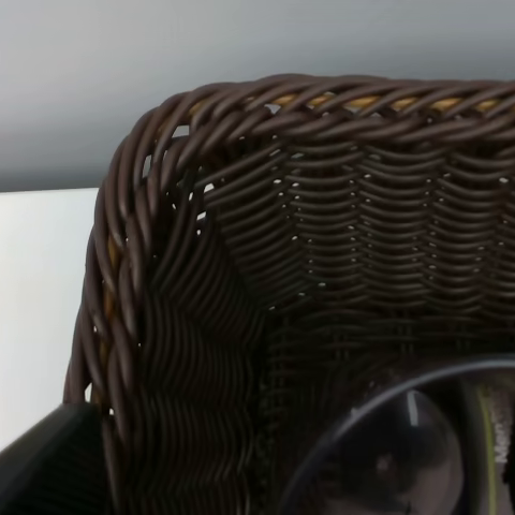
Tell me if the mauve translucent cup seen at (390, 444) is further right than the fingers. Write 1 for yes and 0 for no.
1
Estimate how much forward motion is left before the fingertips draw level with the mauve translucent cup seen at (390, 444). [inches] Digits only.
2.1
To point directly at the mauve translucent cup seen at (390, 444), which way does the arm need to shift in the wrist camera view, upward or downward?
down
